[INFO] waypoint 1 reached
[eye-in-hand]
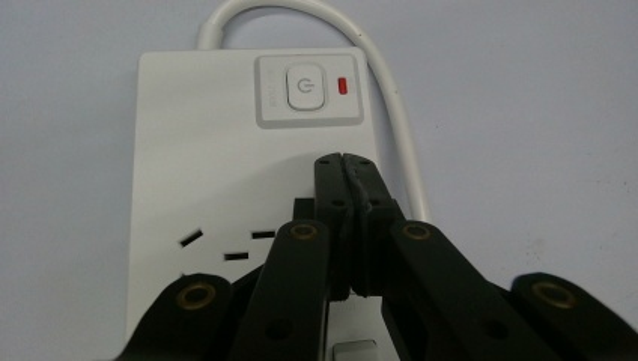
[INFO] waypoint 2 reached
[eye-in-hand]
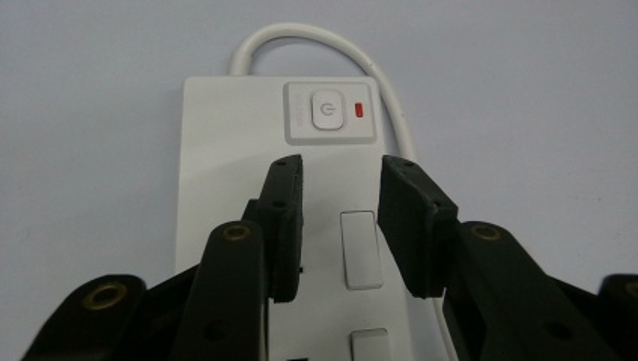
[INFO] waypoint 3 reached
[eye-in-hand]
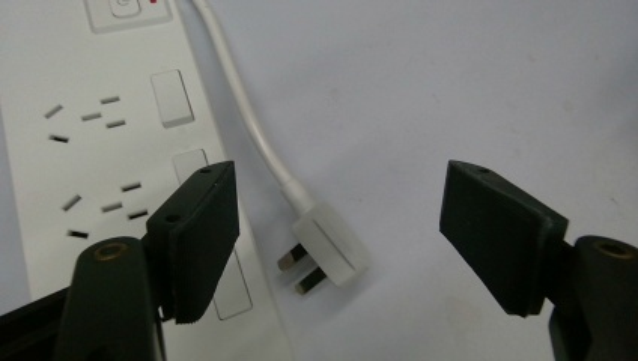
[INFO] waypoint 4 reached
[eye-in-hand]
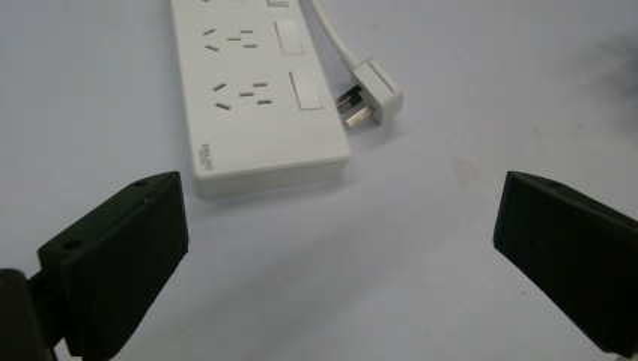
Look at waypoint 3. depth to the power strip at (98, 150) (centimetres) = 14.4
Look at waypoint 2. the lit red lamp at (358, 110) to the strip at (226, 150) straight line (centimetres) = 5.9
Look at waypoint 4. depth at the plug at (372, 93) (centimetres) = 20.0
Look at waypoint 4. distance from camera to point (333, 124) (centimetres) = 19.1
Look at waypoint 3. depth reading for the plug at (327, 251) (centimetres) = 13.9
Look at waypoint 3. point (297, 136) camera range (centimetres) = 18.6
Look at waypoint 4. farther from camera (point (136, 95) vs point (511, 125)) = point (511, 125)
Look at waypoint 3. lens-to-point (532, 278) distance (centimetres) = 7.4
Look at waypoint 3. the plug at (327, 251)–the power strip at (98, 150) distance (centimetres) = 11.0
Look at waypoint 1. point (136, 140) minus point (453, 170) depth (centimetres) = -3.3
